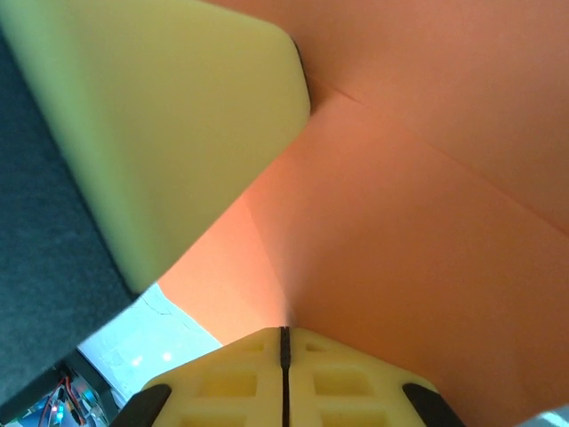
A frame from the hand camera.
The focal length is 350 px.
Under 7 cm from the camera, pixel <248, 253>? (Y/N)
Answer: N
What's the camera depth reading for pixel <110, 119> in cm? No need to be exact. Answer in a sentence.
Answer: It's roughly 3 cm from the lens.
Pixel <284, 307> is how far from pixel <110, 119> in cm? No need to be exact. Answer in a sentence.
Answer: It comes to 7 cm.
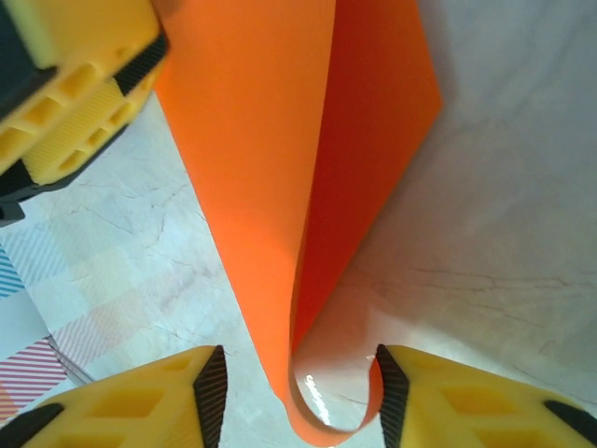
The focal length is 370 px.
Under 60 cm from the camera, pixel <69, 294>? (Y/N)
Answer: Y
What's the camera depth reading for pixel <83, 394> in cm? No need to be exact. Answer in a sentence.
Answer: It's roughly 7 cm from the lens.
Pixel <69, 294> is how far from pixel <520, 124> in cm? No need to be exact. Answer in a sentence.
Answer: It comes to 40 cm.
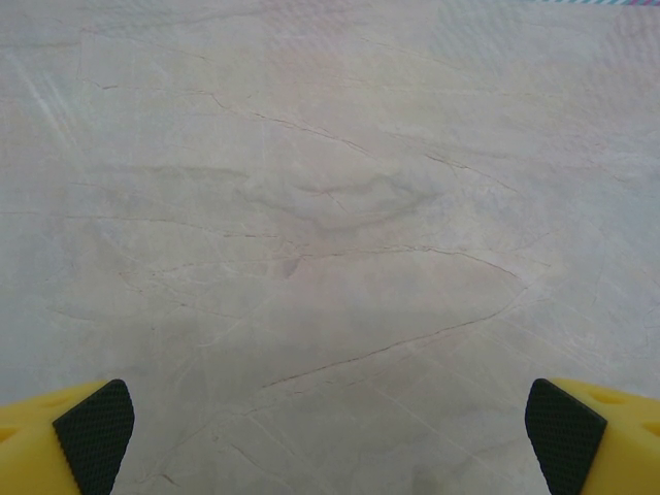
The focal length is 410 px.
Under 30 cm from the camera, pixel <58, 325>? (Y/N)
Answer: Y
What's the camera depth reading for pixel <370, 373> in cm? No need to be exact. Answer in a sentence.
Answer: It's roughly 15 cm from the lens.
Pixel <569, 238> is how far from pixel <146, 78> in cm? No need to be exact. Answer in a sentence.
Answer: It comes to 26 cm.
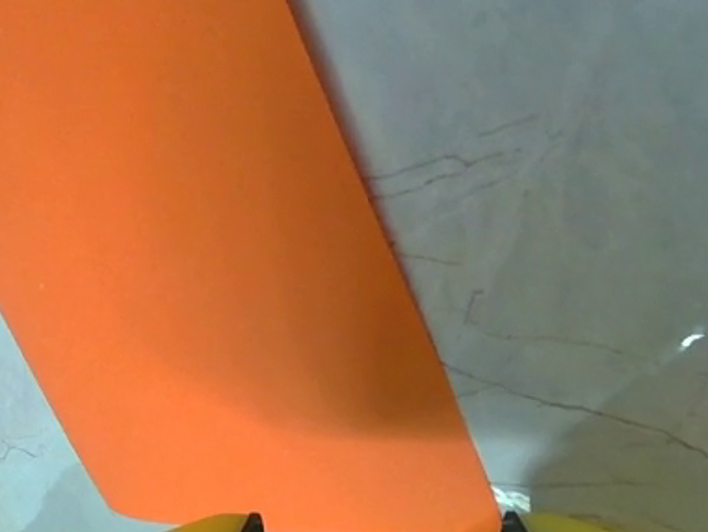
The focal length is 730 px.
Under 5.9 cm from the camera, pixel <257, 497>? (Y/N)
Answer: N
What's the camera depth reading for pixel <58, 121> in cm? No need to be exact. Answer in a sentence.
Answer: It's roughly 11 cm from the lens.
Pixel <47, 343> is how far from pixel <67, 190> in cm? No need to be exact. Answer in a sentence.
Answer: It comes to 4 cm.
